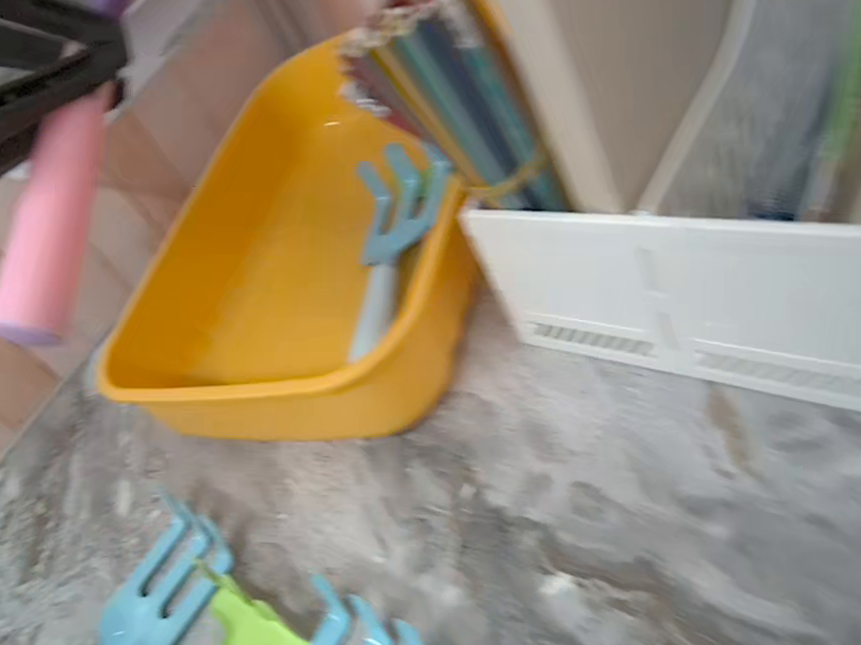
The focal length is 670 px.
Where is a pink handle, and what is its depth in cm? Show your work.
Pixel: (37, 282)
Opposite edges: (21, 342), (87, 97)
Apparent size = √((87 − 21)² + (342 − 97)²) = 254 px
Real size ≈ 8.3 cm
Depth = focal length × real size ÷ apparent size = 670 × 8.3 ÷ 254 = 21.9 cm
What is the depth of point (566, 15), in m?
0.233
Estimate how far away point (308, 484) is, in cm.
39.1
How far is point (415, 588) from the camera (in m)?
0.317
